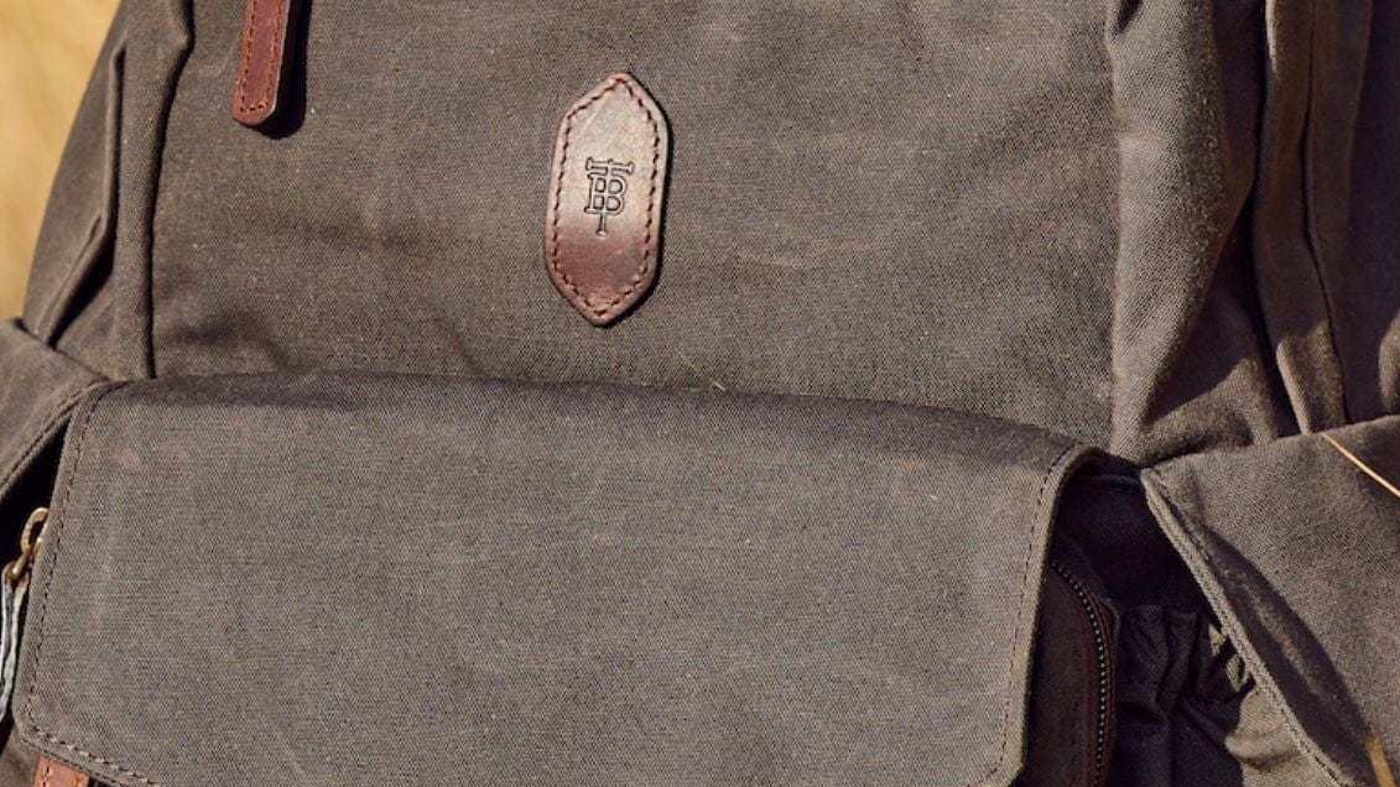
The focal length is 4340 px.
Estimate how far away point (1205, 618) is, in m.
0.92
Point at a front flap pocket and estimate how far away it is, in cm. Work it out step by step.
Pixel: (532, 636)
Opposite edges: (31, 636), (1028, 644)
Size in pixels = sqrt((1028 - 31)^2 + (644 - 636)^2) = 997 px
Physical size ≈ 20.7 cm
Depth = focal length * physical size / size in pixels = 4340 * 20.7 / 997 = 90.1 cm
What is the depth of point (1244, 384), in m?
0.93
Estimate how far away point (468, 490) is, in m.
0.91
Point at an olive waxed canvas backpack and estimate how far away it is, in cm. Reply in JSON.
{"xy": [700, 545], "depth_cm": 90.0}
